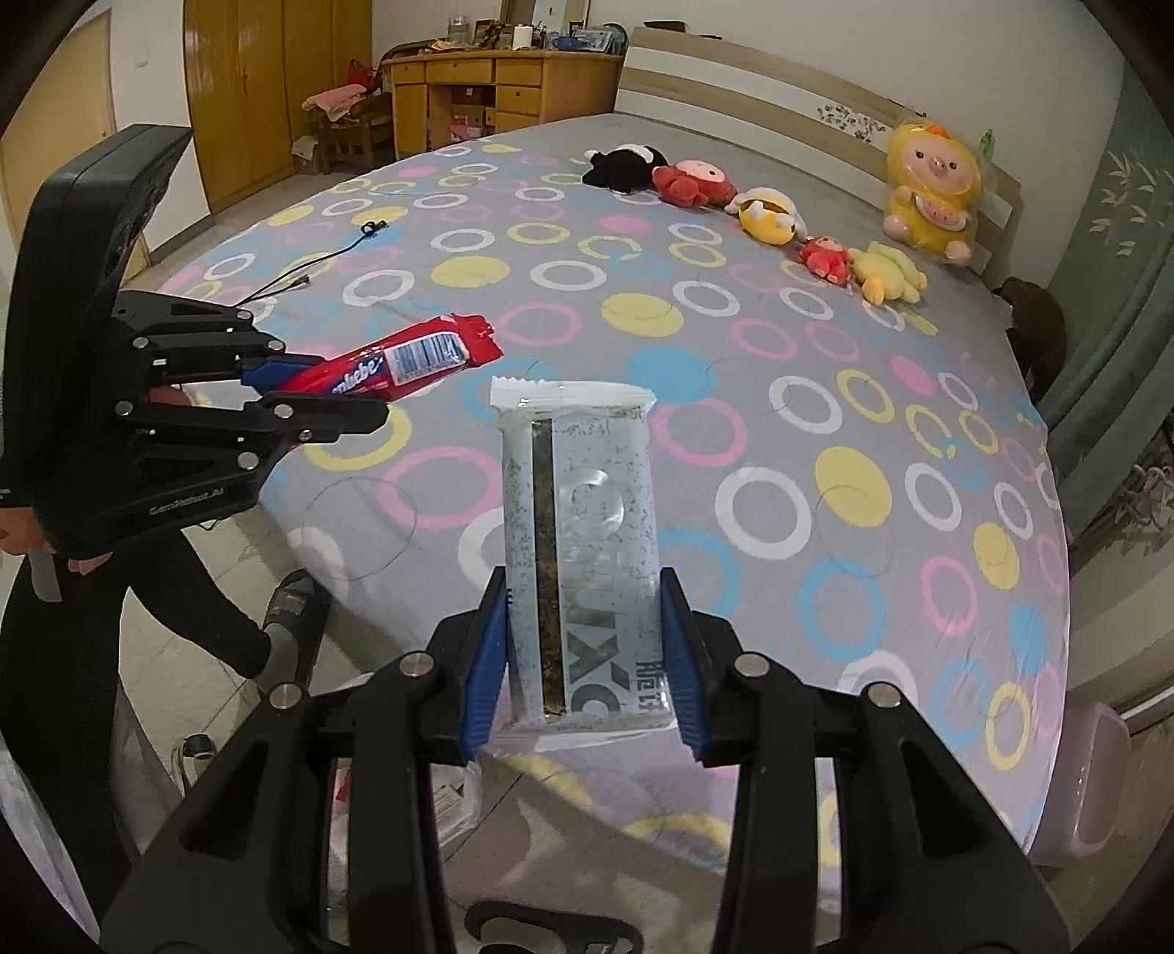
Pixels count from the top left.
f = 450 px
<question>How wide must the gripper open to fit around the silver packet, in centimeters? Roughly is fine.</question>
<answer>Around 4 cm.</answer>
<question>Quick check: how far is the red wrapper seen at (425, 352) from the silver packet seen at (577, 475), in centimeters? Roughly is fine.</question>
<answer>Around 9 cm.</answer>
